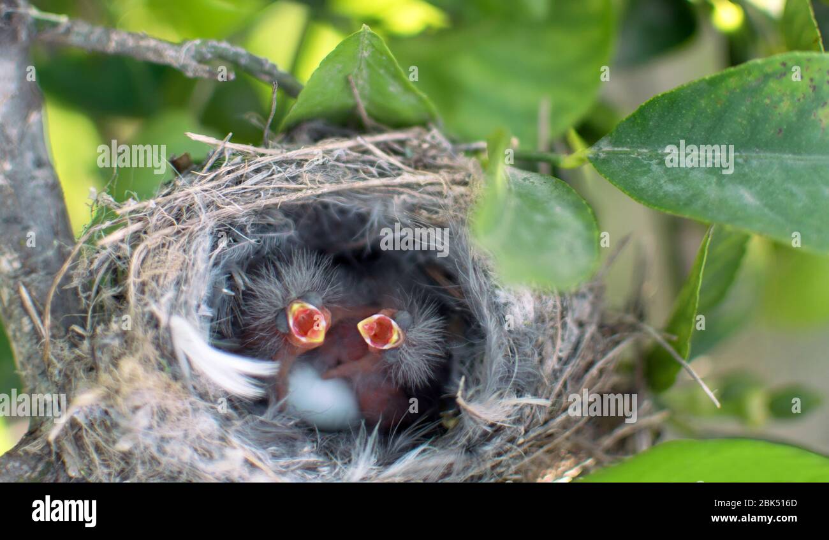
What's the camera depth reading for the white feather in nest? I need it in inches. Tell me briefly.
=> Close to 7.9 inches.
how wide would u say the white feather in nest is
I need it in inches. Tell me briefly.
=> My estimate is 0.3 inches.
At what distance from the camera does the thin twig at x=159, y=50 appear? I need it in inches. Tell me briefly.
=> Roughly 7.8 inches.
If you measured straight from the thin twig at x=159, y=50 to the white feather in nest at x=219, y=362 with a ruler, what would you get? I need it in inches. Tell me briefly.
=> ~2.9 inches
